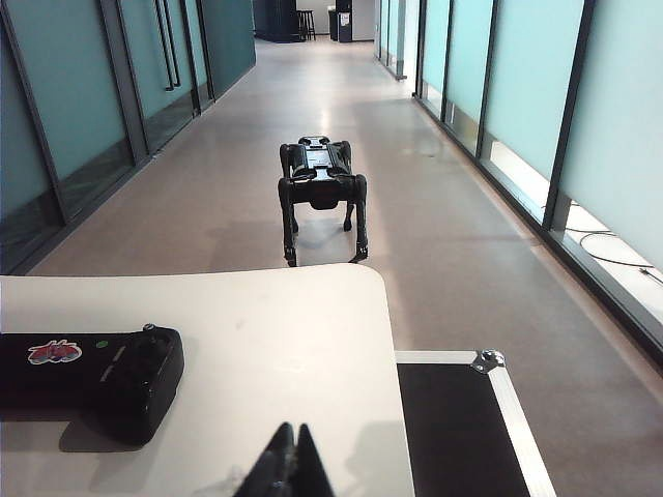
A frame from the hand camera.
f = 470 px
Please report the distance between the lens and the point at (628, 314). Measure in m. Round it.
1.5 m
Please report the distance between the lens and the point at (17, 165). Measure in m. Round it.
1.9 m
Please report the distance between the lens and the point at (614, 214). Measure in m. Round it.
1.6 m
